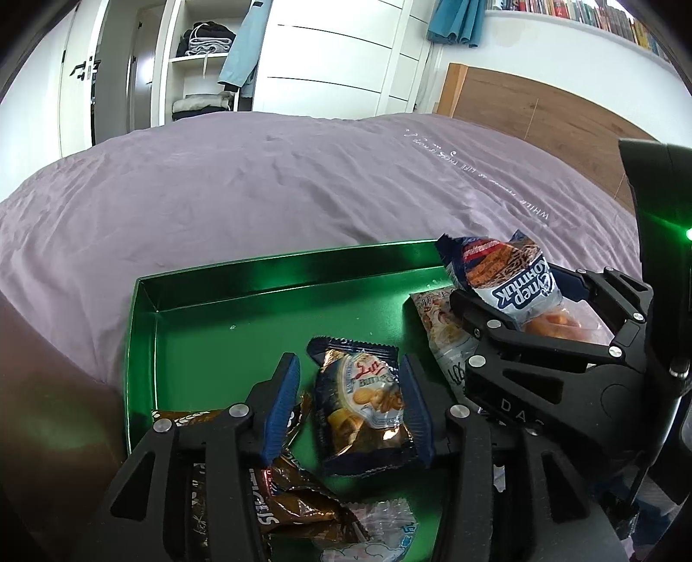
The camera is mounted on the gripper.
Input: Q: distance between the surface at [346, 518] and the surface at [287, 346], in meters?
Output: 0.101 m.
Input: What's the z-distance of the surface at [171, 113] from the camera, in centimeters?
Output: 86.9 cm.
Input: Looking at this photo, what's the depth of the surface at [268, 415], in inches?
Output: 2.9 in.
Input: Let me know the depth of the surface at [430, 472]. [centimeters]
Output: 11.0 cm.
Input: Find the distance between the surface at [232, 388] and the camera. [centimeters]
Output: 12.5 cm.
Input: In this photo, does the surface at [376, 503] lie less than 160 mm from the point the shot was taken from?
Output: Yep.
